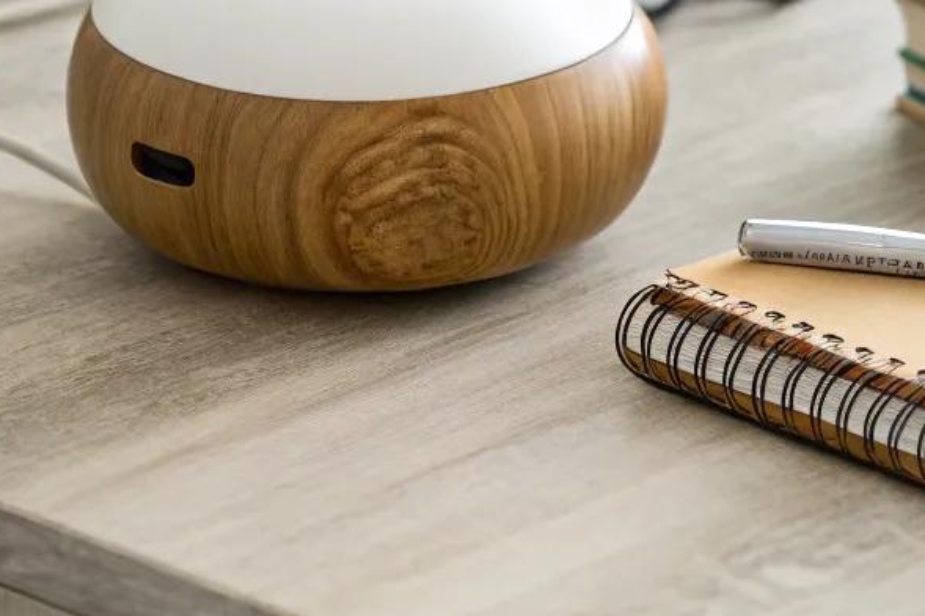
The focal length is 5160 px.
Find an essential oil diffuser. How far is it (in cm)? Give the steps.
Location: (361, 87)
Endpoints: (73, 87), (665, 87)
Apparent size = 665 - 73 = 592 px
Real size ≈ 16.5 cm
Distance = focal length · real size / apparent size = 5160 · 16.5 / 592 = 143.8 cm
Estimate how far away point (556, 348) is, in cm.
142.8
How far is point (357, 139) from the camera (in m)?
1.42
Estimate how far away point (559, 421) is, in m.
1.39
